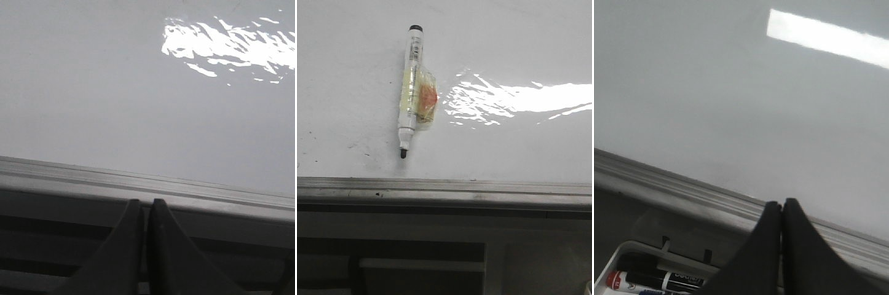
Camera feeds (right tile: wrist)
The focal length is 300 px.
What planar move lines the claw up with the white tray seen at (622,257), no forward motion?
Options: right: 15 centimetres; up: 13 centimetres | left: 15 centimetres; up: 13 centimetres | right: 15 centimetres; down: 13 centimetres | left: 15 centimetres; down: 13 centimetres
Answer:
left: 15 centimetres; down: 13 centimetres
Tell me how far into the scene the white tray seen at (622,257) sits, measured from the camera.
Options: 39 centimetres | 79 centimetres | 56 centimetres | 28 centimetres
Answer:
28 centimetres
